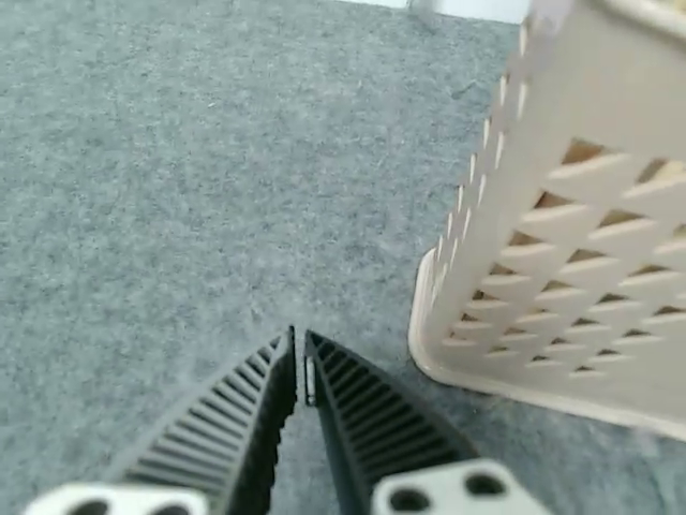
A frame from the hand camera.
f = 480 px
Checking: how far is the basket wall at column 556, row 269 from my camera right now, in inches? 4.8 inches
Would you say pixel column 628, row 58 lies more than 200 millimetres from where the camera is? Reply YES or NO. NO
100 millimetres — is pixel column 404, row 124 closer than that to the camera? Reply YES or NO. NO
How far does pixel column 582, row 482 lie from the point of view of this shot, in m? 0.171 metres
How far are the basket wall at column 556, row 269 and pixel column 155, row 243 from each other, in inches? 6.4 inches
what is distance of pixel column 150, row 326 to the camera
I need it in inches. 7.6 inches
